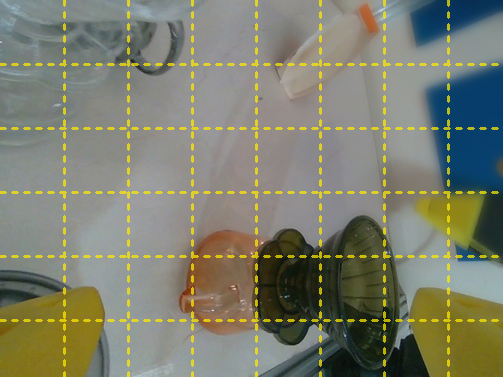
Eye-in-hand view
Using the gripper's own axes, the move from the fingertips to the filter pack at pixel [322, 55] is 10 cm to the right, 5 cm up and 43 cm forward.
